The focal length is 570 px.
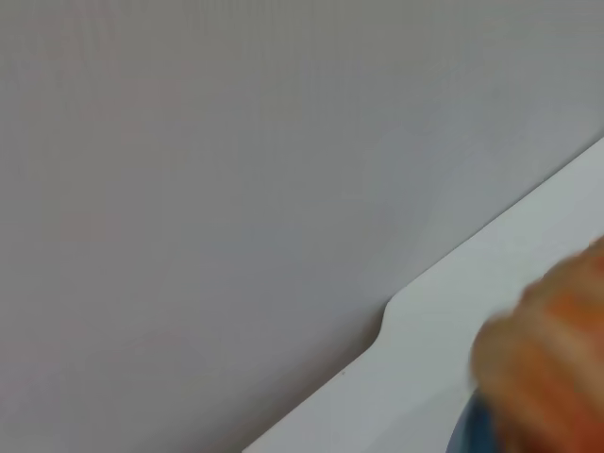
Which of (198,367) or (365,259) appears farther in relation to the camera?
(365,259)

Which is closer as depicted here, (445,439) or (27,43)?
(27,43)

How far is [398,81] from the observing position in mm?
357

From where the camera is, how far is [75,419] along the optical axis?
0.971ft

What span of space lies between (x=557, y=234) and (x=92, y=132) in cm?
42.4

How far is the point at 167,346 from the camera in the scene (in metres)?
0.32

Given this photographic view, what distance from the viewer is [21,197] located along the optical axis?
0.23 m

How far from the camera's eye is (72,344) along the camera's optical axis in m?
0.28

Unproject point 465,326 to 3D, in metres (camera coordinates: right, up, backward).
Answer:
(0.129, -0.074, -0.437)

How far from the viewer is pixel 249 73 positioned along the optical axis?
0.911ft

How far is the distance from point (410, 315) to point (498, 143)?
164mm

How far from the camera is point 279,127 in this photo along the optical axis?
30.6 centimetres

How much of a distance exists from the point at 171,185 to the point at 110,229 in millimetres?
35

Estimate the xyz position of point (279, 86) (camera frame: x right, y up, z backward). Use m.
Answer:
(-0.008, 0.073, -0.294)

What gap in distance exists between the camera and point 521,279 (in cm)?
47.3

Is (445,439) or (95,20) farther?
(445,439)

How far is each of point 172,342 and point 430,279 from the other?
0.24 meters
